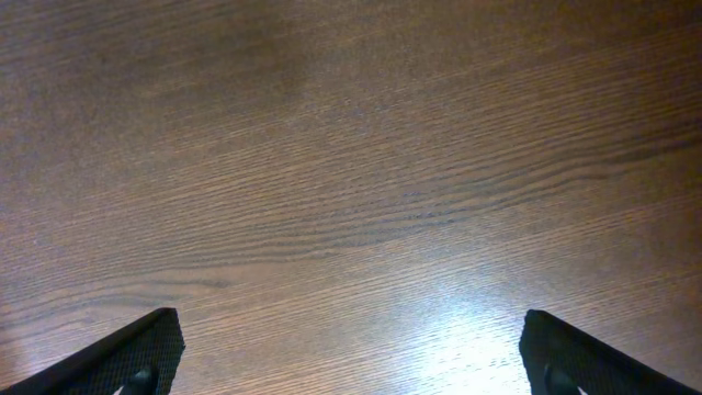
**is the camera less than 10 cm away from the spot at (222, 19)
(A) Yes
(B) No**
(B) No

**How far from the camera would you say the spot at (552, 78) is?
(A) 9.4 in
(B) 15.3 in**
(A) 9.4 in

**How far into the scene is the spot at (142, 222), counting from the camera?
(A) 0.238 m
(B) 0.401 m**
(A) 0.238 m

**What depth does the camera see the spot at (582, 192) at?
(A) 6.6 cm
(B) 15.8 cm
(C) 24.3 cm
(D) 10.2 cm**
(C) 24.3 cm

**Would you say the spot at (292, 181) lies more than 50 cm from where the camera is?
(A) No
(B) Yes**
(A) No

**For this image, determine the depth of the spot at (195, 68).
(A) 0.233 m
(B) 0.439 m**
(A) 0.233 m

